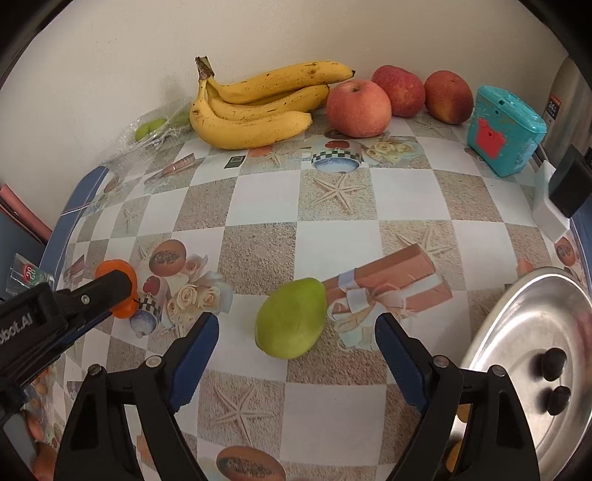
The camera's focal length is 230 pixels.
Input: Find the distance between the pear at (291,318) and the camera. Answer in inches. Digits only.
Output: 4.6
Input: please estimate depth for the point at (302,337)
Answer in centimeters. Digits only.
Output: 11.6
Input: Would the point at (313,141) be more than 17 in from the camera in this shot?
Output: No.
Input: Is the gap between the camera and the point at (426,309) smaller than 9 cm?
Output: No.
